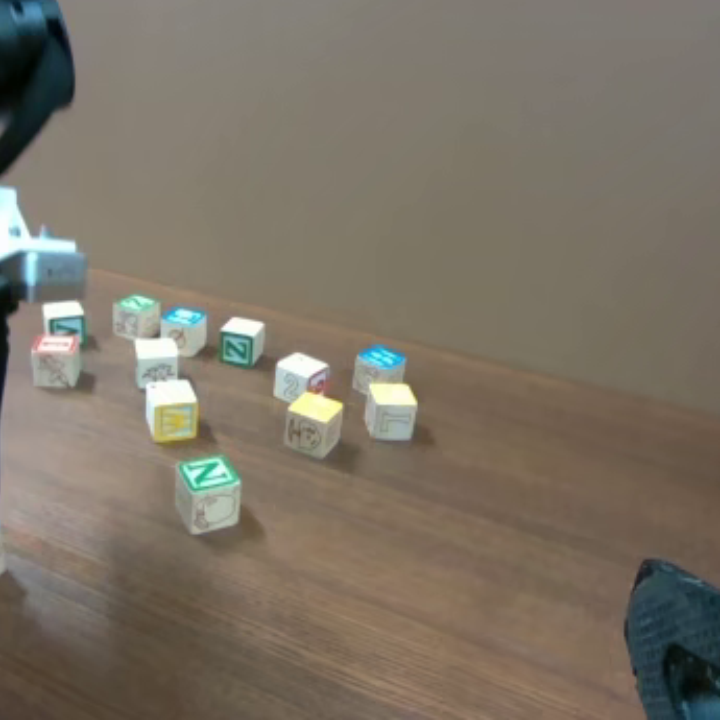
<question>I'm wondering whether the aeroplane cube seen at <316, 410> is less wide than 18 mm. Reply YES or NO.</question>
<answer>NO</answer>
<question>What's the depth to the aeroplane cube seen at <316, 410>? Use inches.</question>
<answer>approximately 18.1 in</answer>
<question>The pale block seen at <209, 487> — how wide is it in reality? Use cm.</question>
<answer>approximately 3.6 cm</answer>
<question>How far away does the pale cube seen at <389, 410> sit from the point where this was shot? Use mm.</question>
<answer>approximately 477 mm</answer>
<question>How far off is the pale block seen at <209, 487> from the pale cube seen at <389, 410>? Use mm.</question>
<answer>approximately 157 mm</answer>
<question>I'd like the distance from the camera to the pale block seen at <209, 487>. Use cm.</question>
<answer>approximately 37.1 cm</answer>
